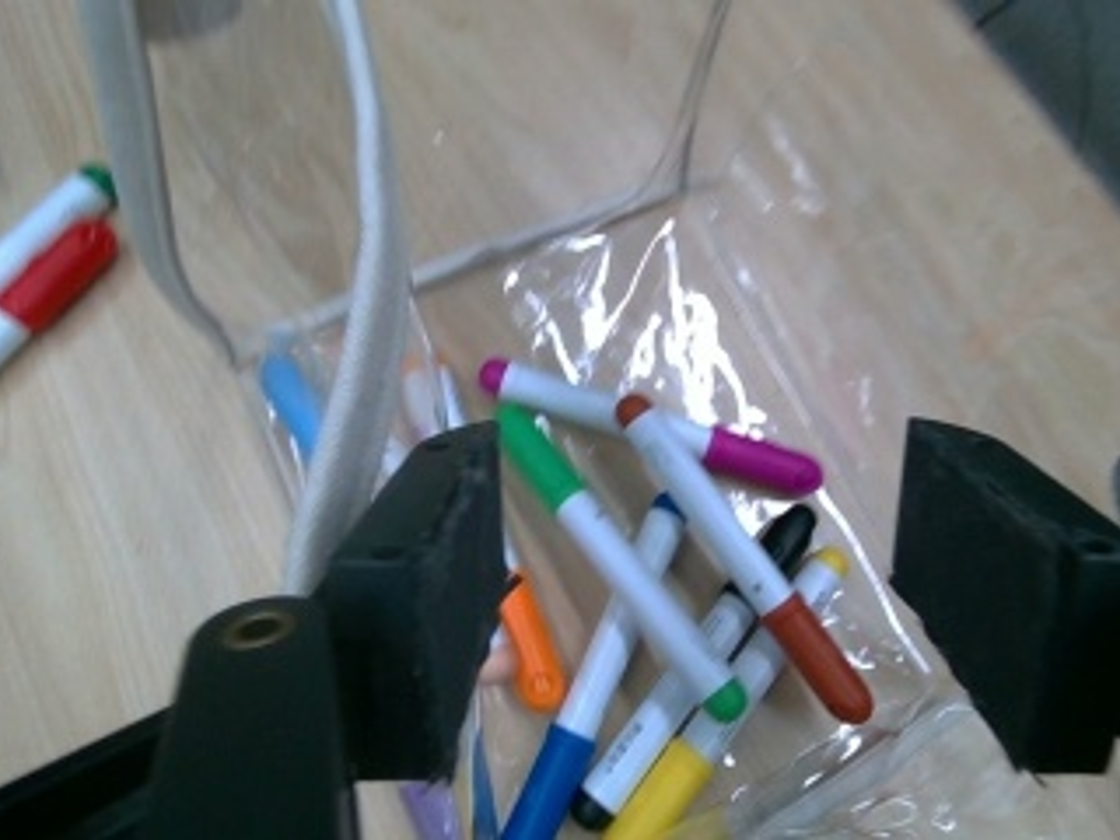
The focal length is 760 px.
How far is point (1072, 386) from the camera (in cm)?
33.7
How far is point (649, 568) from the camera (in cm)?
26.4
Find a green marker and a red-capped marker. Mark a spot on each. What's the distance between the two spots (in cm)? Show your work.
Green marker: pixel (670, 631), depth ≈ 25.3 cm
Red-capped marker: pixel (789, 621), depth ≈ 25.3 cm
Gap across the image ≈ 4.0 cm
Depth gap = 25.3 - 25.3 = 0.0 cm
Distance = √(gap across the image² + depth gap²) = √(4.0² + 0.0²) = 4.0 cm
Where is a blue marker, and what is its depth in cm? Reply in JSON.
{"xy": [568, 750], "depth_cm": 24.3}
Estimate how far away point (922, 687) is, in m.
0.283
